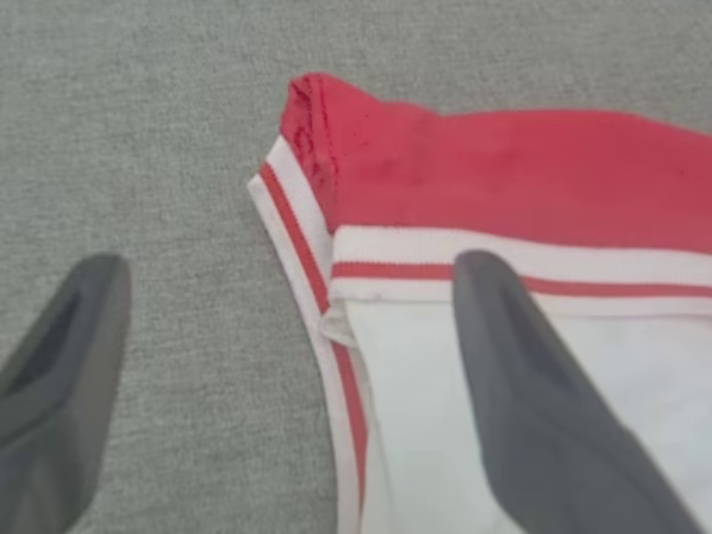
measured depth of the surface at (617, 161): 210 mm
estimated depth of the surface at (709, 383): 186 mm
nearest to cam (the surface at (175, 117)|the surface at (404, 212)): The surface at (404, 212)
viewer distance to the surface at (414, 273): 192 mm
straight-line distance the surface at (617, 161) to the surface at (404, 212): 57 mm
